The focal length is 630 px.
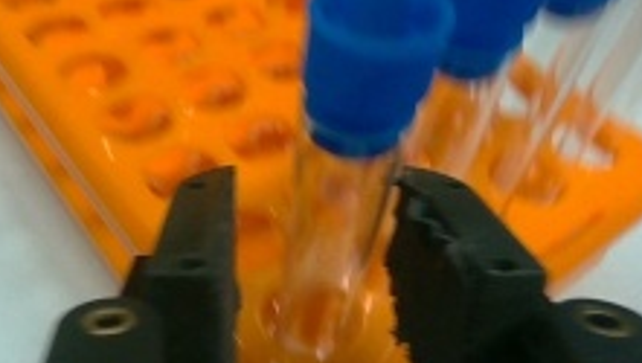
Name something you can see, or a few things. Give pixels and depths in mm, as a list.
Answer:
- orange rack (123,71): 168 mm
- blue cap (364,126): 65 mm

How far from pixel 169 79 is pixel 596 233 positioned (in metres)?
0.111

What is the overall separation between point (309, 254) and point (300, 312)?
0.071ft

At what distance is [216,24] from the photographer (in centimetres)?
18.9

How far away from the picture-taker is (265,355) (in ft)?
0.376

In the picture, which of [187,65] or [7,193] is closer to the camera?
[187,65]

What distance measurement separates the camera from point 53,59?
0.541ft

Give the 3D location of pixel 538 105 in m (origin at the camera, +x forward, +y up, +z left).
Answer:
(0.122, 0.014, -0.040)

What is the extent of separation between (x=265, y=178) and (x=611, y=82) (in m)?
0.076

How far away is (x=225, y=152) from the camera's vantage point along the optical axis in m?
0.149

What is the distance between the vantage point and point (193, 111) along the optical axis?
158mm

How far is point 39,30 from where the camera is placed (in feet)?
0.576

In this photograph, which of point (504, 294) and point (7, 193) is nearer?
point (504, 294)

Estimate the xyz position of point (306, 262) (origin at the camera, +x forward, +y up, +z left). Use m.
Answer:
(0.087, -0.011, 0.002)

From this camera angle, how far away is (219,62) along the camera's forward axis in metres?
0.172

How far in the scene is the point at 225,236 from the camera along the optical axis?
0.085 m

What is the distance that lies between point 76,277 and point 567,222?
0.130 m

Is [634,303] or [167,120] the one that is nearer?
[167,120]
